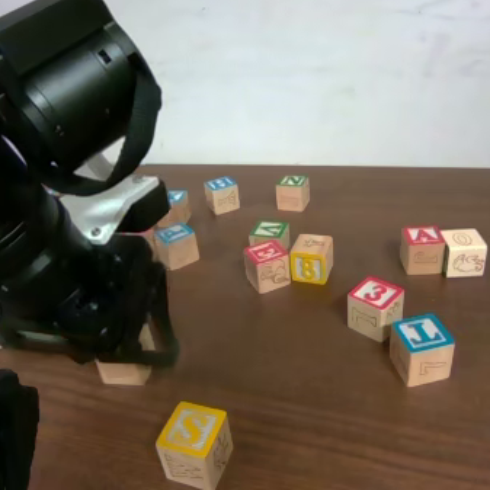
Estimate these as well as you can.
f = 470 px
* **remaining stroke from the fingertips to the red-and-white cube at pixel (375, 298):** 213mm
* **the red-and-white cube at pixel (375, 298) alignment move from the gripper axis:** 83mm right / 115mm down
